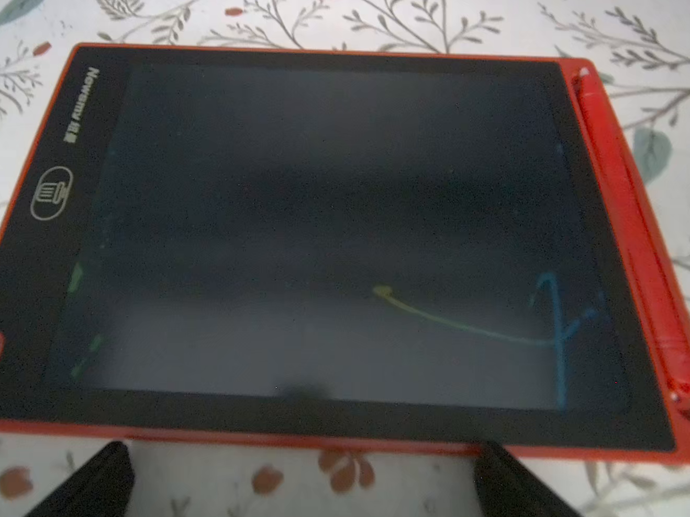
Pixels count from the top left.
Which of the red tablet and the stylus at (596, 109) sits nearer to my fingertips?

red tablet

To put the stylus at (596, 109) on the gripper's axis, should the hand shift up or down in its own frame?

up

